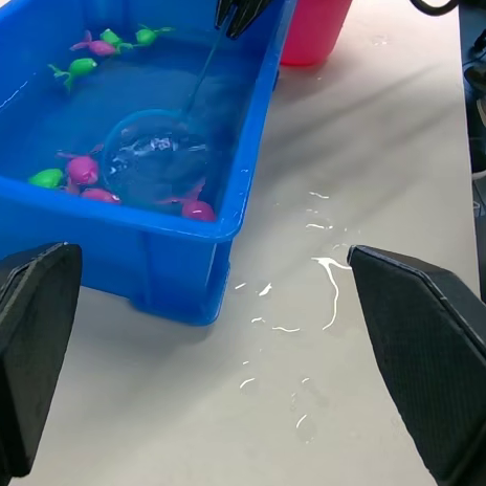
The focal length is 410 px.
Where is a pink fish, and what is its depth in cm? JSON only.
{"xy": [102, 48], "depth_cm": 34.6}
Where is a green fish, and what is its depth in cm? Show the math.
Pixel: (50, 177)
Edge pixels: (29, 178), (62, 178)
Apparent span = 62 − 29 = 33 px
Actual span ≈ 2.1 cm
Depth = focal length × actual span ÷ apparent span = 410 × 2.1 ÷ 33 = 26.1 cm
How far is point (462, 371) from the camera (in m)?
0.063
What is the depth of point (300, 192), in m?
0.288
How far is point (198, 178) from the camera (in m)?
0.277
